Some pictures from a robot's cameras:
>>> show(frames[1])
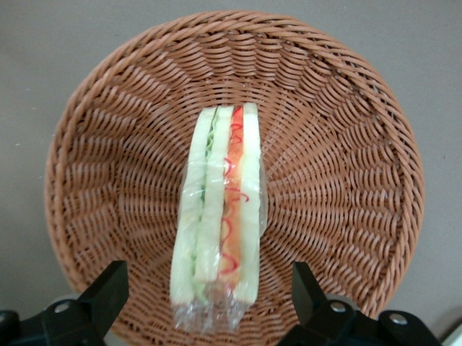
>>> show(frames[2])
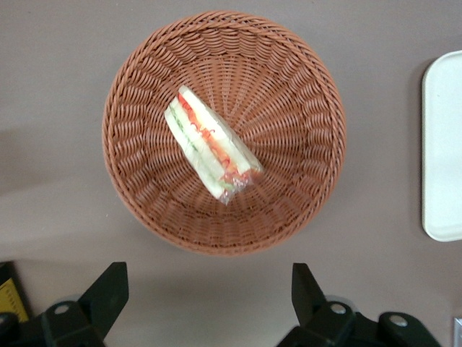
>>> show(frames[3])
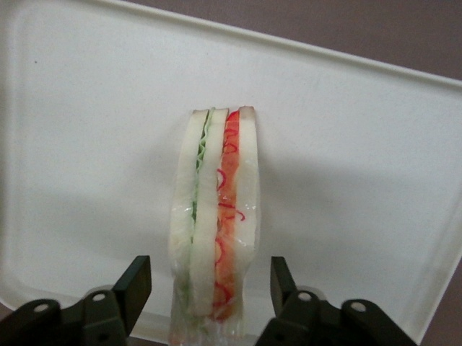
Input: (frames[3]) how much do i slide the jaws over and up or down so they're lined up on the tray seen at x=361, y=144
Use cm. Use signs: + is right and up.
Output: +11.0, +6.8
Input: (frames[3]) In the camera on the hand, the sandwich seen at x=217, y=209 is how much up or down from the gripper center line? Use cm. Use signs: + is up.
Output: +3.6
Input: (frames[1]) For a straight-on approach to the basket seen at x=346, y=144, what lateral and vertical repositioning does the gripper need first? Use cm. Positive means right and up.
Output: +11.3, +6.6
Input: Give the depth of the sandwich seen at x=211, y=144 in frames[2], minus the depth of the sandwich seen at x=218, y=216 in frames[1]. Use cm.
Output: 12.2
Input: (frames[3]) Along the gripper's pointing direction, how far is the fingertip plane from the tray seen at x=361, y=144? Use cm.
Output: 6.0
